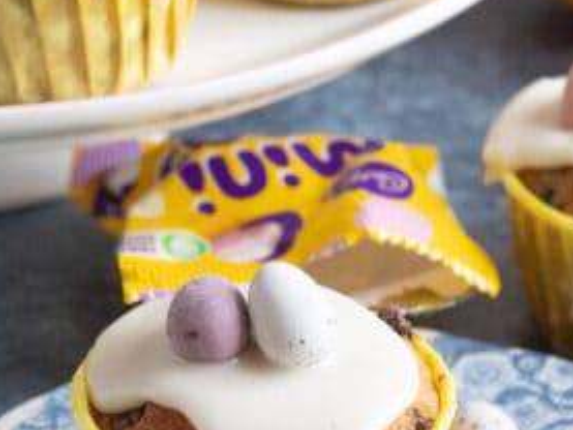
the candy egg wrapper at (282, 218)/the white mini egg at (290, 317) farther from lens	candy egg wrapper
